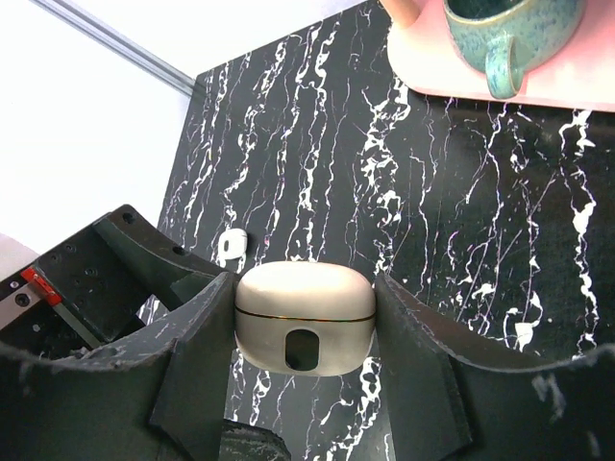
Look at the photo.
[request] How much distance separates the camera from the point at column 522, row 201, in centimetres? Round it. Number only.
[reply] 35
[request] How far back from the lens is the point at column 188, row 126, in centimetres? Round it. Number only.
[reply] 80
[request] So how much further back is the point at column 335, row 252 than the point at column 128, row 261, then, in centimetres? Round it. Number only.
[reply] 27
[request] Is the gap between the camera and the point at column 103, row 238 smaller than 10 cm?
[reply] Nope
